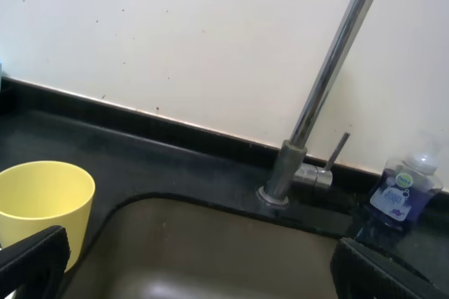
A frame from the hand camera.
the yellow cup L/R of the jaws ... left
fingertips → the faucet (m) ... 0.316
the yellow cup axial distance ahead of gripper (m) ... 0.132
